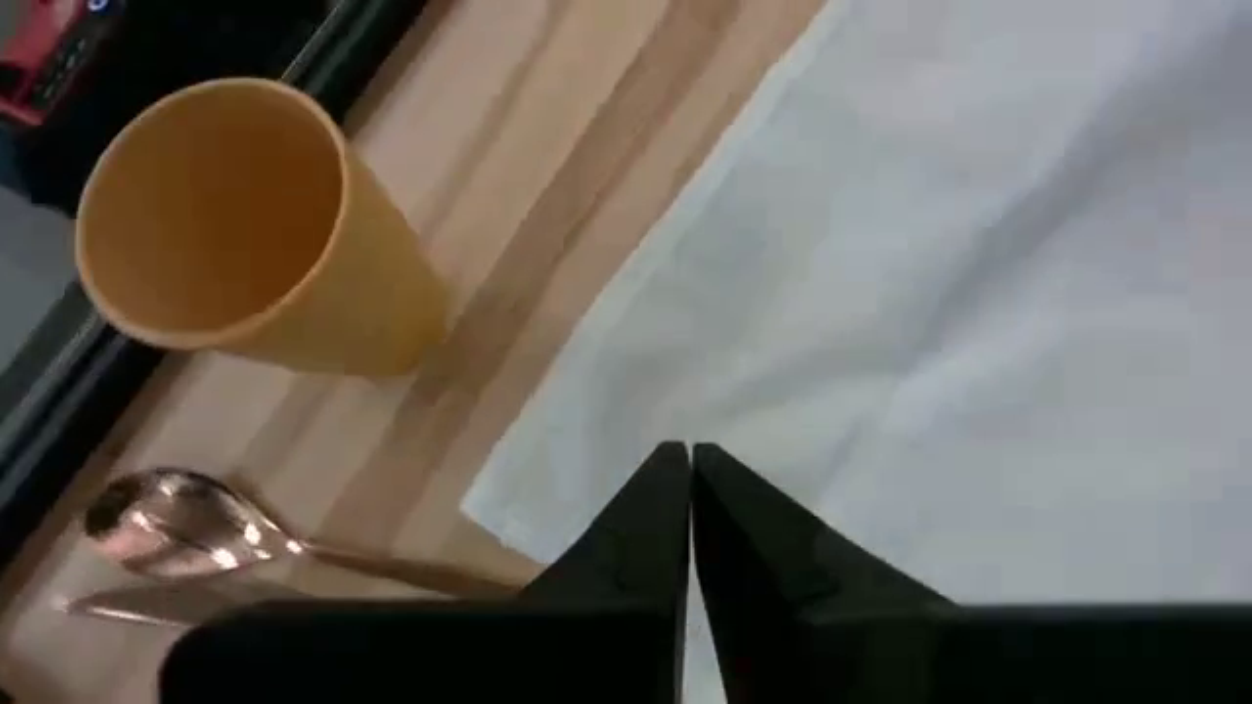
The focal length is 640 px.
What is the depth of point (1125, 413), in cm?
23.4
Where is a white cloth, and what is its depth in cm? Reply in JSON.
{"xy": [924, 306], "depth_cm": 25.0}
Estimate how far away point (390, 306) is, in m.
0.212
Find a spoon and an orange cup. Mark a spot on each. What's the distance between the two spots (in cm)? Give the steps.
Spoon: at (177, 527), depth ≈ 23.1 cm
Orange cup: at (249, 257), depth ≈ 21.9 cm
Difference across the image ≈ 10.4 cm
Depth difference = 23.1 - 21.9 = 1.2 cm
Straight-line distance = sqrt(difference across the image^2 + depth difference^2) = sqrt(10.4^2 + 1.2^2) = 10.5 cm
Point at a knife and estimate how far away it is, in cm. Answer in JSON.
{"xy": [180, 603], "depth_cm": 25.0}
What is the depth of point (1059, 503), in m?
0.229
